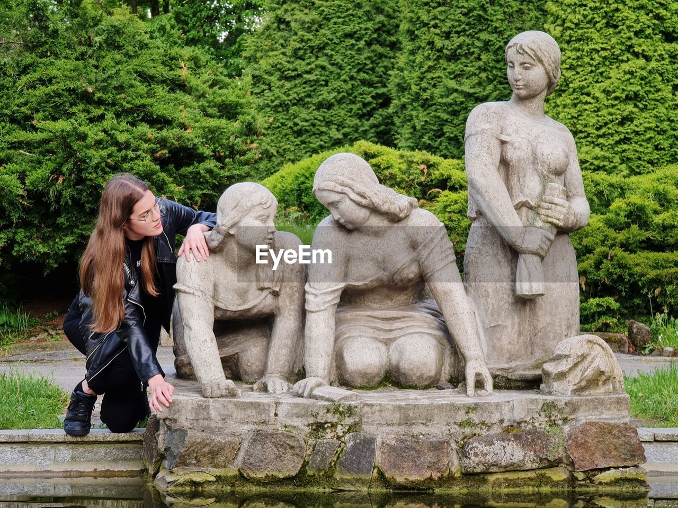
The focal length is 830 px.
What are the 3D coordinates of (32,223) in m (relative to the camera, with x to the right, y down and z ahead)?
(-3.10, -0.31, 8.42)

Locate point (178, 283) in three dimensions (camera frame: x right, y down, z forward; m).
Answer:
(-0.82, 0.15, 4.28)

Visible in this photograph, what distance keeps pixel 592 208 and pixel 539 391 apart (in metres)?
4.94

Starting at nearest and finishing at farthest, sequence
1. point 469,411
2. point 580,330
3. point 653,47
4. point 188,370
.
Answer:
point 469,411
point 188,370
point 580,330
point 653,47

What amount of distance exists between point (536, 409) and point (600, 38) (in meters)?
7.11

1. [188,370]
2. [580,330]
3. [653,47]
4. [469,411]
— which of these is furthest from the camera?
[653,47]

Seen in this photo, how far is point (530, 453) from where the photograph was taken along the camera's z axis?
157 inches

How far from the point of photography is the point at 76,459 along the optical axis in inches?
174

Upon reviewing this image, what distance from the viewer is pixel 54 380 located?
6.21 meters

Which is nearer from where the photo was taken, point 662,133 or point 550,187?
point 550,187

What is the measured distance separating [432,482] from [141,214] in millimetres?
1950

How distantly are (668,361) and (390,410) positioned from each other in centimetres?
399

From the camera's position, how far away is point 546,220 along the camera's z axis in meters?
4.38

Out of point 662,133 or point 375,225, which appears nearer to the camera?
point 375,225

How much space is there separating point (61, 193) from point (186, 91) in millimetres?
2067

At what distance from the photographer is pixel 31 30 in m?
8.70

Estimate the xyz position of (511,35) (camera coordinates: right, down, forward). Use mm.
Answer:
(2430, -3070, 11727)

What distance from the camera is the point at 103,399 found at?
454cm

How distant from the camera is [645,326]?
7.73m

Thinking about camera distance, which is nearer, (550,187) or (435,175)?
(550,187)

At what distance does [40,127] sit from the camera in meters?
8.14

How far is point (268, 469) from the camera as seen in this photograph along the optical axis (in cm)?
394

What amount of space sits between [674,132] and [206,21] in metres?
11.8
